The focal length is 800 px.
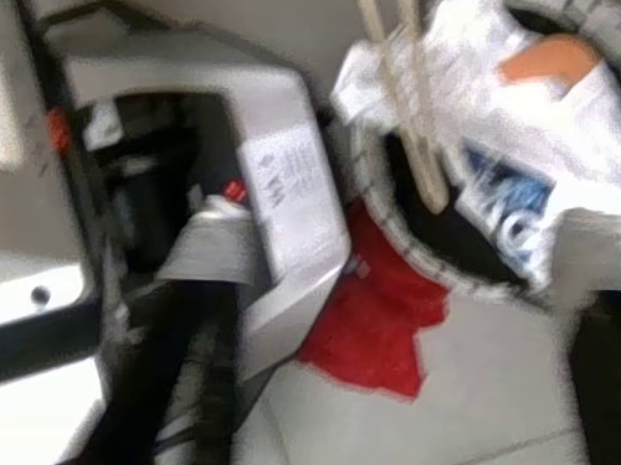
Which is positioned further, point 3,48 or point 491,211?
point 491,211

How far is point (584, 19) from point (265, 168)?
1.375ft

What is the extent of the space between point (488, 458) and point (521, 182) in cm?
51.2

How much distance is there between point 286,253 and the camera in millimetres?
1020

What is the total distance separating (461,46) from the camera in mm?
930

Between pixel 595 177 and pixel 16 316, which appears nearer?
pixel 16 316

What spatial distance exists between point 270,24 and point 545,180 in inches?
21.75

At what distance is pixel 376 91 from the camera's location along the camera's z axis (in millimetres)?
924

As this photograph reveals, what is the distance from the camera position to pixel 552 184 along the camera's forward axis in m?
0.90

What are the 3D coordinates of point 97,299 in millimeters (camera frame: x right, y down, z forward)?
(-120, 38, 461)

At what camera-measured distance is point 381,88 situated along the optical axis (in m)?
0.92

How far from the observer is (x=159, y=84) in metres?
1.04

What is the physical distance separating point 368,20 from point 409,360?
0.52 metres

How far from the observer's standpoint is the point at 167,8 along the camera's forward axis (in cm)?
128.4

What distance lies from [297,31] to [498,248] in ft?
1.72

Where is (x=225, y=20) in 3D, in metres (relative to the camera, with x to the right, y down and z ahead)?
(-0.130, -0.328, 1.272)

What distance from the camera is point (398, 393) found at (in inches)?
48.63

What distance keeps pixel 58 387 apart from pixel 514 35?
27.56 inches

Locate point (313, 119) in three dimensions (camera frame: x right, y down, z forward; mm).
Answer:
(5, -142, 1033)

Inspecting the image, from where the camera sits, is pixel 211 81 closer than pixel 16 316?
No

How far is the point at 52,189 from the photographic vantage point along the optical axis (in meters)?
0.45
